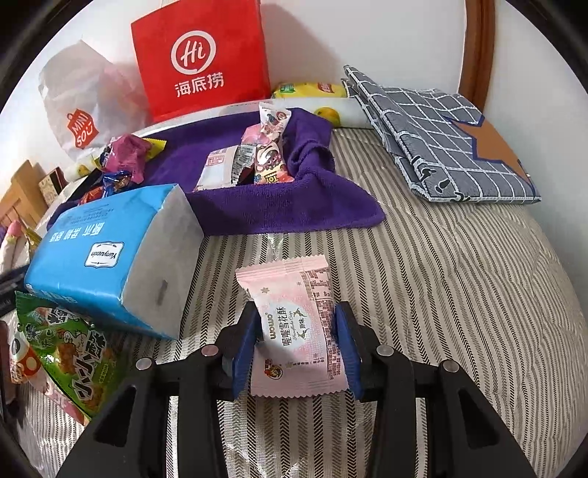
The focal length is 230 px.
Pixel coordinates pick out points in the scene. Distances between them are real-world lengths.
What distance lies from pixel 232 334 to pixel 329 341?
46 mm

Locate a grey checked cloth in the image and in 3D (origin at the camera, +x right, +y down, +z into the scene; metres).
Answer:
[440,136], at (0.192, -0.154, 0.233)

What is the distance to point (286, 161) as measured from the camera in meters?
0.187

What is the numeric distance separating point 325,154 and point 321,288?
12.0 cm

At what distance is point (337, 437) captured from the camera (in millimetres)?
81

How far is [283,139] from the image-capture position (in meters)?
0.199

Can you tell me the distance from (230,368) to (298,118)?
0.278 m

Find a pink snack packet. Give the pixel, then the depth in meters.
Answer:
(297, 327), 0.105 meters

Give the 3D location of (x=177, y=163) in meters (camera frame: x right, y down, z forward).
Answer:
(-0.157, -0.113, 0.248)

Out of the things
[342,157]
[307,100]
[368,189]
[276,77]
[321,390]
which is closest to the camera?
[321,390]

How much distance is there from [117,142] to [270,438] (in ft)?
1.152

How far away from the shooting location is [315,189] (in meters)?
0.149

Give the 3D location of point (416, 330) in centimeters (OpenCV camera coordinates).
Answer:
(6.9, 4.7, 11.5)

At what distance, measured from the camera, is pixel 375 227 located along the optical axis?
0.558 ft

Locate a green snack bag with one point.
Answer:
(70, 353)

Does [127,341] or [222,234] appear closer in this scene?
[127,341]

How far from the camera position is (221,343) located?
0.081 metres

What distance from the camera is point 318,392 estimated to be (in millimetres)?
96

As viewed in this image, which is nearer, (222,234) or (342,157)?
(222,234)

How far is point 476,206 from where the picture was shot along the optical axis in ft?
0.622
